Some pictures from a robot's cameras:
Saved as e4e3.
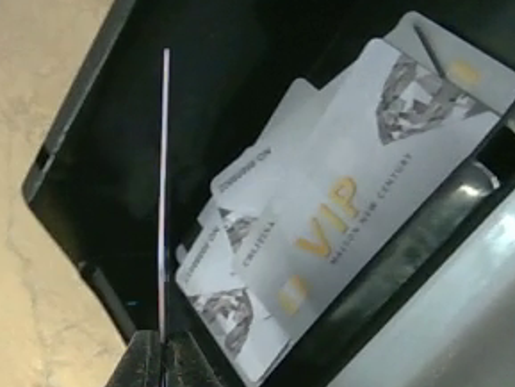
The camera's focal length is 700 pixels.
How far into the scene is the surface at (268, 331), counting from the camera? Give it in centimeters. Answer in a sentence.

Along the camera's viewing axis, the surface at (268, 331) is 22.3 cm out.

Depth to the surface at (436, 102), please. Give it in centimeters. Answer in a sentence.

The surface at (436, 102) sits 19.5 cm from the camera.

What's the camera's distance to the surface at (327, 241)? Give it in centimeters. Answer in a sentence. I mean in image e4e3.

The z-distance from the camera to the surface at (327, 241) is 21.1 cm.

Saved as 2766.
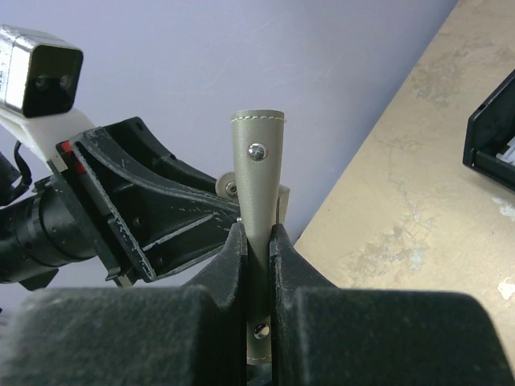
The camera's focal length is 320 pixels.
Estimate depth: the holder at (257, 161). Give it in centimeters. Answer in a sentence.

The camera depth at the holder at (257, 161) is 12.0 cm.

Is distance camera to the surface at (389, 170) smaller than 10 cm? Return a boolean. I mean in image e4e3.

false

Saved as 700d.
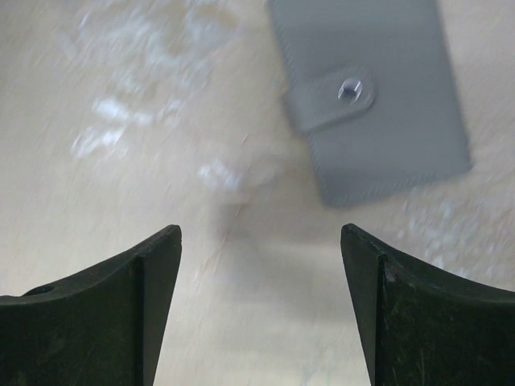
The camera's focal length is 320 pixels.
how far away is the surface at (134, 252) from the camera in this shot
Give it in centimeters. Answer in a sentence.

Measured from the camera, the surface at (134, 252) is 10.7 cm away.

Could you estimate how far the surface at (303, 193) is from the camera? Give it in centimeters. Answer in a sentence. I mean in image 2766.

Seen from the camera, the surface at (303, 193) lies at a depth of 64.8 cm.

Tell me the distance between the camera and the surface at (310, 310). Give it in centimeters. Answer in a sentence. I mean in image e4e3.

The surface at (310, 310) sits 21.1 cm from the camera.

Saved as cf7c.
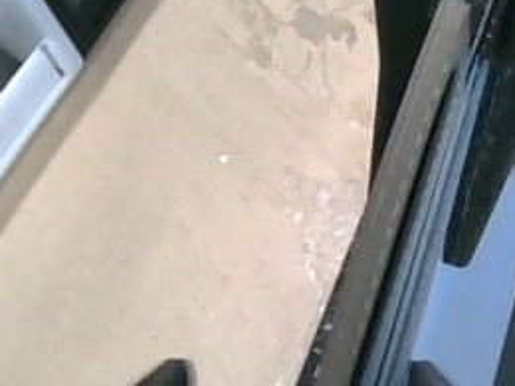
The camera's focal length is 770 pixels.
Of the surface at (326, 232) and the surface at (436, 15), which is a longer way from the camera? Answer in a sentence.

Measured from the camera, the farther of the surface at (326, 232) and the surface at (436, 15) is the surface at (326, 232).

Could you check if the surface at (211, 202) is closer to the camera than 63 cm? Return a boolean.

true

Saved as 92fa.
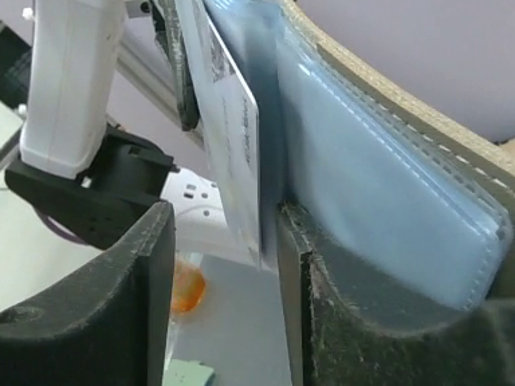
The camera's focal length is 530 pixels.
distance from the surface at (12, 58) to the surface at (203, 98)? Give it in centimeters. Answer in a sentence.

Taking depth into account, the surface at (12, 58) and the surface at (203, 98) are 109.3 cm apart.

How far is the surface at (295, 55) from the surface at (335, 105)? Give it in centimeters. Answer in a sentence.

A string stretched from the surface at (295, 55) to the surface at (335, 105) would measure 1.6 cm.

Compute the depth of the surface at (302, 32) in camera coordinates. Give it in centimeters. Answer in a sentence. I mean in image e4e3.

By my estimate, the surface at (302, 32) is 22.6 cm from the camera.

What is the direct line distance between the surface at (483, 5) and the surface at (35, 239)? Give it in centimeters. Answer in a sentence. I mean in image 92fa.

Taking depth into account, the surface at (483, 5) and the surface at (35, 239) are 252.1 cm apart.

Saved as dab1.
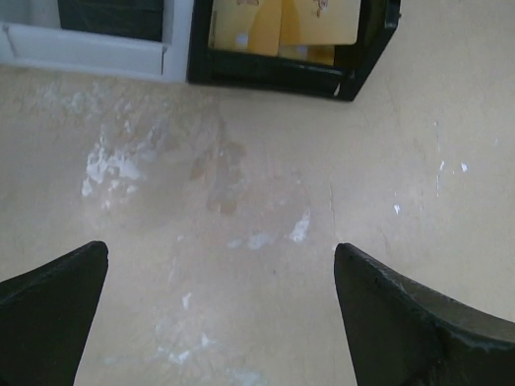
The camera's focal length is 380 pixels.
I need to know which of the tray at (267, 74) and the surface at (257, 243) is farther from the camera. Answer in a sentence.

Out of the tray at (267, 74) and the surface at (257, 243), the one further from the camera is the surface at (257, 243).

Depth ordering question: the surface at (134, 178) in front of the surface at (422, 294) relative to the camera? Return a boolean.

false

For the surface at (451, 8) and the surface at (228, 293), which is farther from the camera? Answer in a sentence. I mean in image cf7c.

Ranking the surface at (451, 8) and the surface at (228, 293) by depth, the farther comes out as the surface at (228, 293).

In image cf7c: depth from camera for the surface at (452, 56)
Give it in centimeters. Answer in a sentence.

The photo places the surface at (452, 56) at a depth of 10.9 cm.

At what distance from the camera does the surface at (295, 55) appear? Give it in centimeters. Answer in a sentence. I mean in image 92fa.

The depth of the surface at (295, 55) is 10.8 cm.

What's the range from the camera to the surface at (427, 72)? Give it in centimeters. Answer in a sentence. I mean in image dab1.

Along the camera's viewing axis, the surface at (427, 72) is 32.2 cm out.

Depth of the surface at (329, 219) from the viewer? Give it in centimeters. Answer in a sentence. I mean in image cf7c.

The surface at (329, 219) sits 49.9 cm from the camera.

